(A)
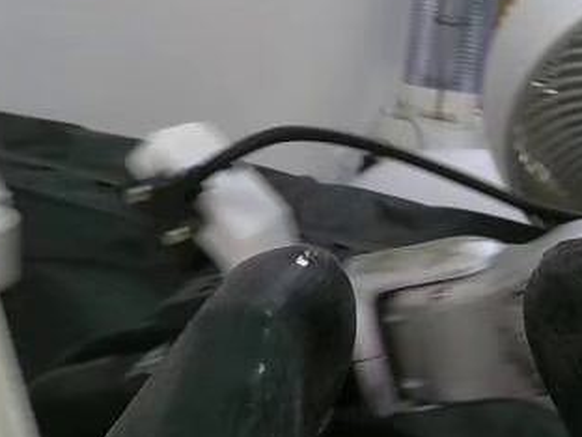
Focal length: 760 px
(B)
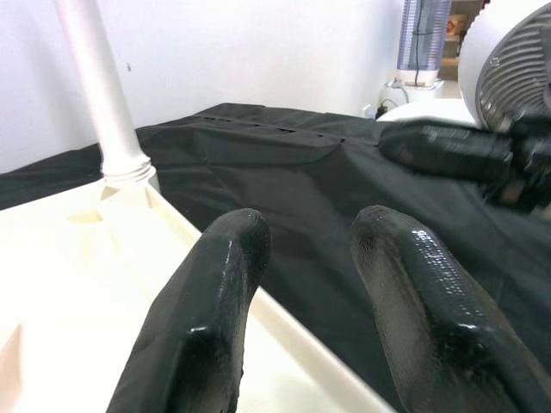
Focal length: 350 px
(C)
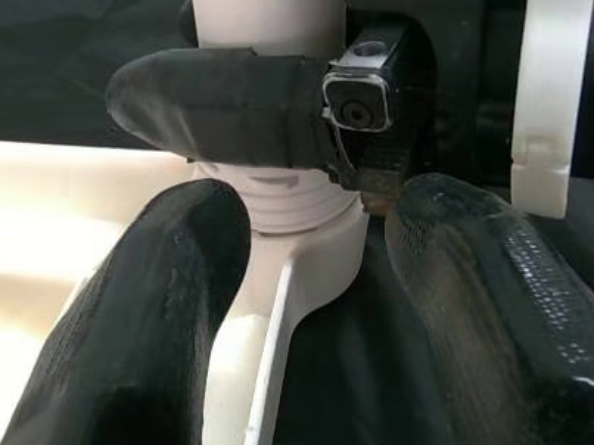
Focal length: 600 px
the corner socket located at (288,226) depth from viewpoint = 17 centimetres.
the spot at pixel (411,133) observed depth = 11 centimetres.
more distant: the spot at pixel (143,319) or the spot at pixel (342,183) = The spot at pixel (342,183).
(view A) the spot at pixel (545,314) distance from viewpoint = 9 centimetres.
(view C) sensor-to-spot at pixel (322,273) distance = 18 centimetres.
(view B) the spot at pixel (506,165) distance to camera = 20 centimetres.
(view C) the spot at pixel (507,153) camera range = 11 centimetres.
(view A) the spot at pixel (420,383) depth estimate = 26 centimetres.
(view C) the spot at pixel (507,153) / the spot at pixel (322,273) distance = 8 centimetres.
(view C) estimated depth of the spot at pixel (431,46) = 11 centimetres.
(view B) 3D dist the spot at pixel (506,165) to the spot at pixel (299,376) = 17 centimetres.
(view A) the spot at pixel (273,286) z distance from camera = 8 centimetres.
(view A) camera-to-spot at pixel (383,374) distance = 26 centimetres.
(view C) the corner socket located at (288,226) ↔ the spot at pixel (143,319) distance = 10 centimetres.
